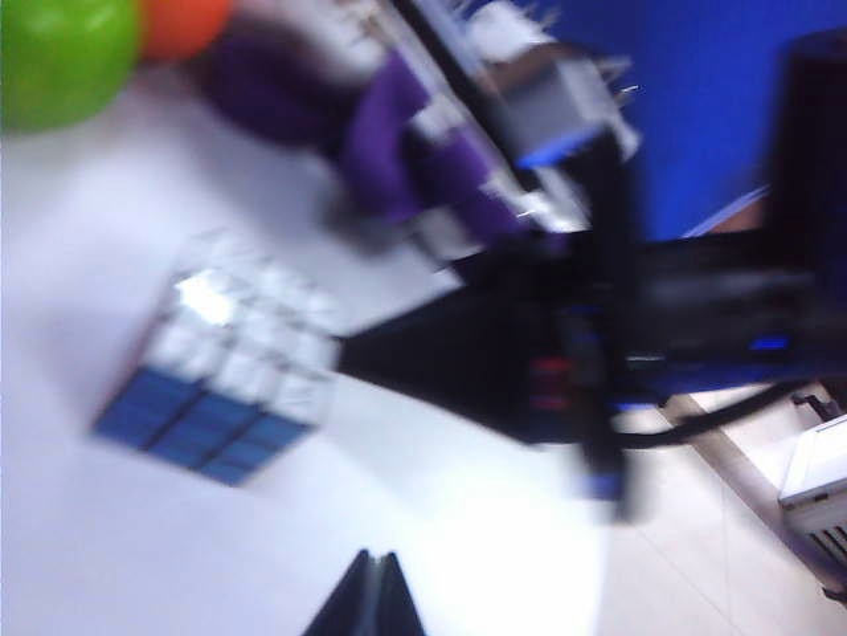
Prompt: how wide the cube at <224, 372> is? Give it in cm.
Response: 5.7

